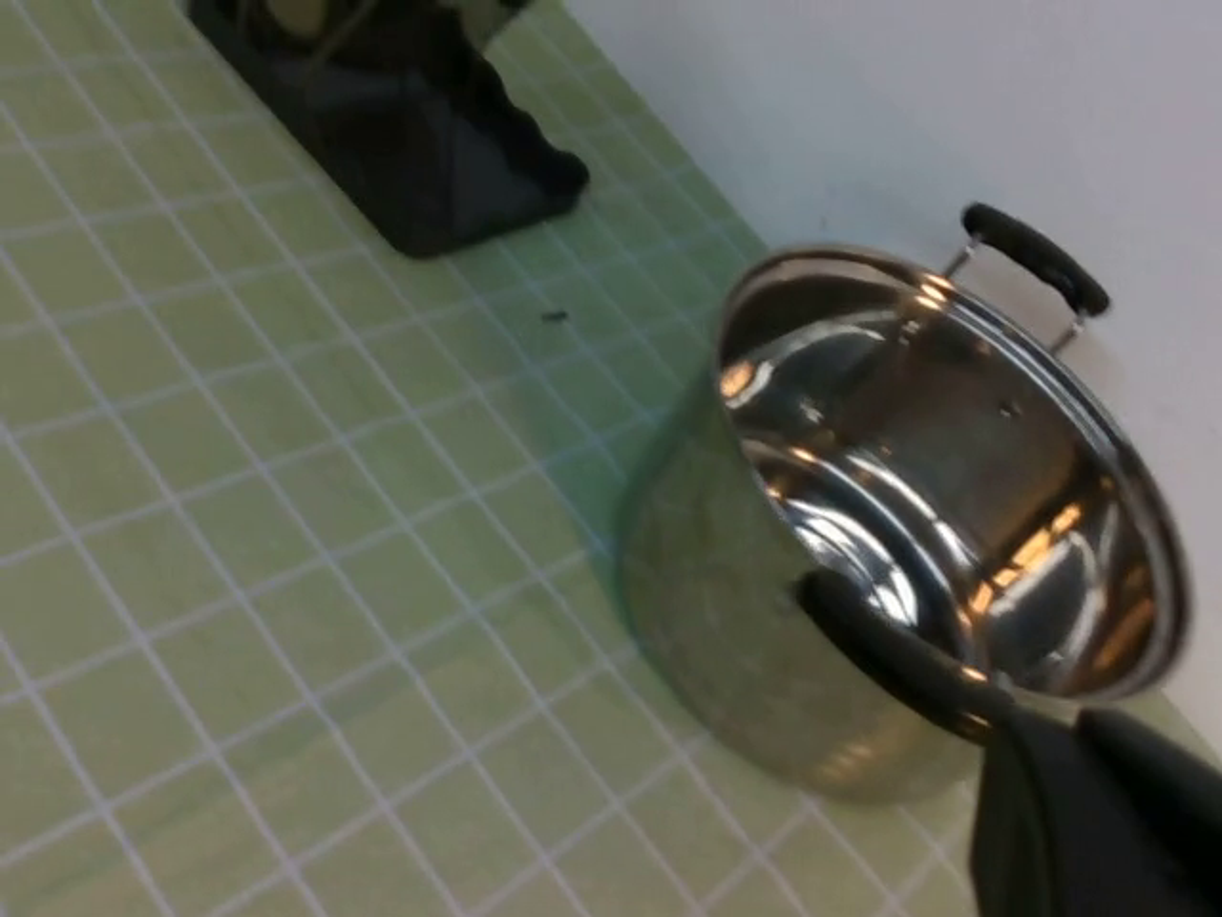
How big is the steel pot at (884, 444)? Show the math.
Physical size ≈ 23.2 cm
Opposite edges: (809, 249), (960, 774)
Size in pixels = √((960 - 809)² + (774 - 249)²) = 546 px
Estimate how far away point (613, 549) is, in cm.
52.5
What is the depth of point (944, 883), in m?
0.501
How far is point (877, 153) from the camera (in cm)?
69.7
